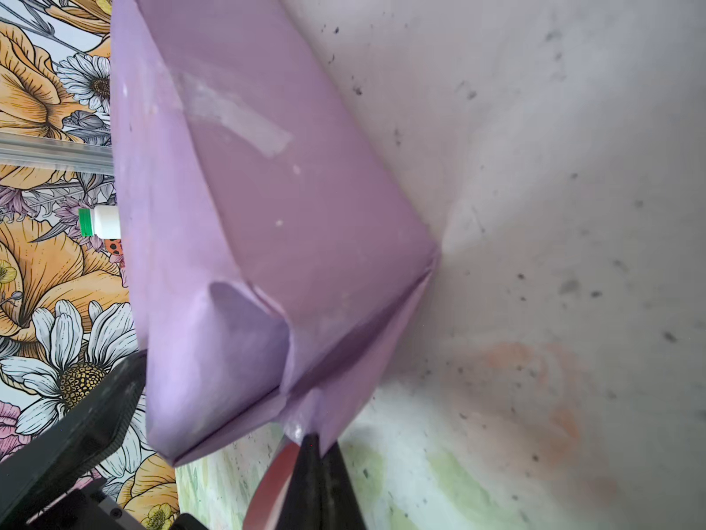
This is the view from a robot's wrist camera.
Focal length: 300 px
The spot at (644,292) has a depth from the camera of 70 mm.
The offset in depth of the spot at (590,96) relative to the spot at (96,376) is -447 mm.
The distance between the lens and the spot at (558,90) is 79 mm.
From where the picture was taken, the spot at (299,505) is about 61 mm away.
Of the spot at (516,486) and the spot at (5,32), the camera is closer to the spot at (516,486).
